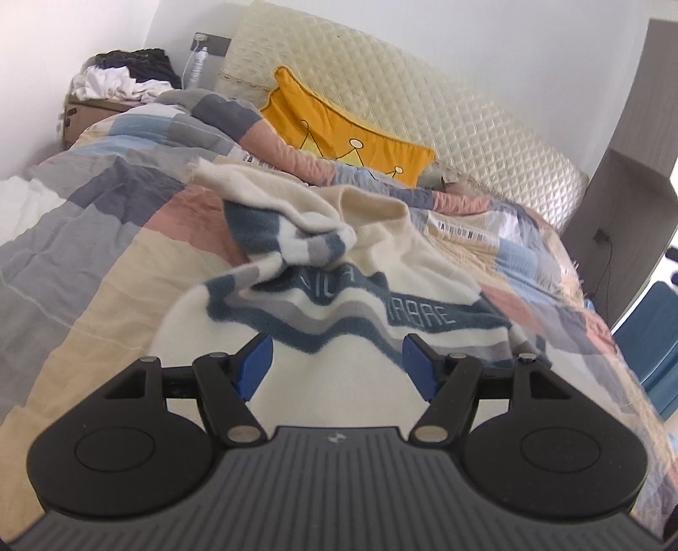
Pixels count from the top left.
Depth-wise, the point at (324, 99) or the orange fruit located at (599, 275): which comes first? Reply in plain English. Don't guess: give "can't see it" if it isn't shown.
can't see it

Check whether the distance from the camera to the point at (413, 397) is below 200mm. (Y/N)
N

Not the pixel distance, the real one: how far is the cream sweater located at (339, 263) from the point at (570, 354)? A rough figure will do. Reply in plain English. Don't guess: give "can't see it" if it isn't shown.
About 638mm apart.

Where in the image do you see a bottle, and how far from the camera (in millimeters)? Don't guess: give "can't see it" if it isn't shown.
(199, 62), 1038mm

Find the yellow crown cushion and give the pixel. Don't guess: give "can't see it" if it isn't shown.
(339, 131)

